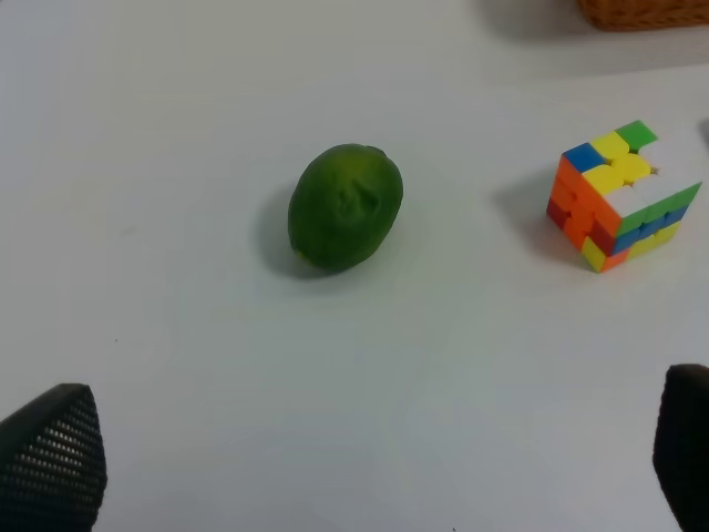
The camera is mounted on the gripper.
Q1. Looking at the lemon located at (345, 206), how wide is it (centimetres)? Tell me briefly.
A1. The width of the lemon located at (345, 206) is 5.1 centimetres.

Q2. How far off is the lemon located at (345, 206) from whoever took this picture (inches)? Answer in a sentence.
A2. Along the camera's viewing axis, the lemon located at (345, 206) is 12.5 inches out.

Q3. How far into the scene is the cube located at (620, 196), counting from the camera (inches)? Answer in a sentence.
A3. The distance between the lens and the cube located at (620, 196) is 12.1 inches.

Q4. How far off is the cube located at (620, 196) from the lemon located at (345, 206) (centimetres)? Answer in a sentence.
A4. The distance separating the lemon located at (345, 206) and the cube located at (620, 196) is roughly 12.7 centimetres.

